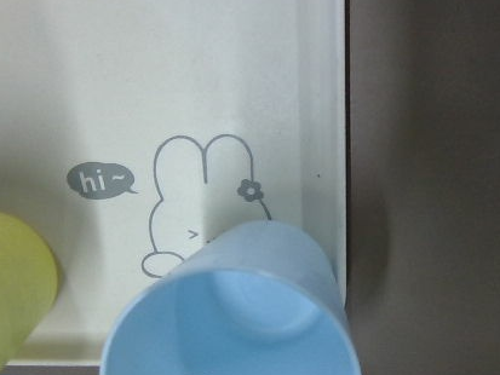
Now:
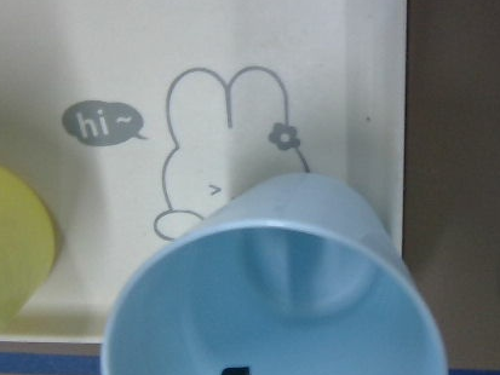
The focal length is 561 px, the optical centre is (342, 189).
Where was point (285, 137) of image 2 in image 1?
[251, 190]
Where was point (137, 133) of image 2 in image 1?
[129, 188]
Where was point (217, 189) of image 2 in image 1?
[195, 234]
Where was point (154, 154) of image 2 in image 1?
[143, 205]
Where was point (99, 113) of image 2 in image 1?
[98, 172]
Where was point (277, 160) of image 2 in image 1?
[245, 209]
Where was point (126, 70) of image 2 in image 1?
[121, 138]
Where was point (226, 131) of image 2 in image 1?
[203, 186]
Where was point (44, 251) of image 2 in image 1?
[49, 286]
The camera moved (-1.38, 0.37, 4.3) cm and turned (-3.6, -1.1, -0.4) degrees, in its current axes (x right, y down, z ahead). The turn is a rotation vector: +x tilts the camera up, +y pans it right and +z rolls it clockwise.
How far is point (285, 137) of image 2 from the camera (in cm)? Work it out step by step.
Match in image 1: (251, 190)
Lens distortion: small
Corrected for the turn = (251, 190) rotated by (3.6, 1.1, 0.4) degrees = (262, 154)
Disparity in x = 262 - 285 = -23 px
Pixels from centre = 262 - 342 = -80 px
Depth = (focal length · move right - pixels from centre · move ahead) / disparity = (561 · (-1.38) - (-80) · 4.3) / (-23) = (-774.18 - (-344)) / (-23) = -430.18 / (-23) = 18.7 cm
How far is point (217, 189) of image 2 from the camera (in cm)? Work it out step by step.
Match in image 1: (195, 234)
Lens distortion: small
Corrected for the turn = (195, 234) rotated by (3.6, 1.1, 0.4) degrees = (207, 198)
Disparity in x = 207 - 217 = -10 px
Pixels from centre = 207 - 342 = -135 px
Depth = (focal length · move right - pixels from centre · move ahead) / disparity = (561 · (-1.38) - (-135) · 4.3) / (-10) = (-774.18 - (-580.5)) / (-10) = -193.68 / (-10) = 19.4 cm
